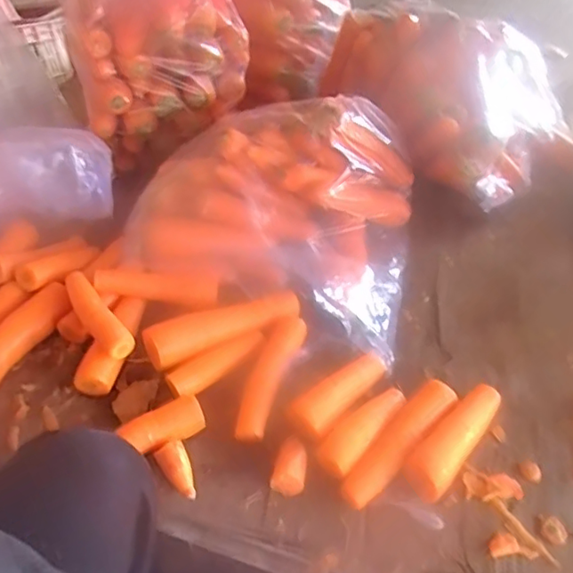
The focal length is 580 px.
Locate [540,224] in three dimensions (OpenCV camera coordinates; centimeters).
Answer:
(37.3, -9.1, 85.3)

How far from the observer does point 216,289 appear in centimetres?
74.0

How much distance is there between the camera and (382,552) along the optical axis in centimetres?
54.0

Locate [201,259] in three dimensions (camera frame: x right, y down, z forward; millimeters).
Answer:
(-109, -35, 742)

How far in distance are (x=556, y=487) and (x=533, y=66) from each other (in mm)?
644

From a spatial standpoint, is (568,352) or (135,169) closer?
(568,352)

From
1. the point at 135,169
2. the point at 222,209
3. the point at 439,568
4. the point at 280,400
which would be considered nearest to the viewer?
the point at 439,568

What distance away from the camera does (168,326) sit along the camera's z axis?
0.676m

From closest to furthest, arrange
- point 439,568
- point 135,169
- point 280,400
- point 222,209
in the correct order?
point 439,568 < point 280,400 < point 222,209 < point 135,169

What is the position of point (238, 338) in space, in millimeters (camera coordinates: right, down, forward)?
(-58, 63, 700)

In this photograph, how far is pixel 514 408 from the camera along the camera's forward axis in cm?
64.6

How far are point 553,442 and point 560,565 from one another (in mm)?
129

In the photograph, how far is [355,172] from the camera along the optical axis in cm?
75.0

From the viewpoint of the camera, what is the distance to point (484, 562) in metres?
0.524

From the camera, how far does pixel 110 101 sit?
86.6 cm

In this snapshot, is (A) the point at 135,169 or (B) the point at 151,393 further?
(A) the point at 135,169

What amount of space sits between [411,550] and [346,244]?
379mm

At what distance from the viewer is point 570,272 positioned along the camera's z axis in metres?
0.791

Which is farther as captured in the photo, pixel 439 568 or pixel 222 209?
pixel 222 209

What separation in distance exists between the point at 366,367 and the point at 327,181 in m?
0.270

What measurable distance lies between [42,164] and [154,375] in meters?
0.288

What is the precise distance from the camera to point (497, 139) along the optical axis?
2.552 feet

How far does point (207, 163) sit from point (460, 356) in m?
0.401
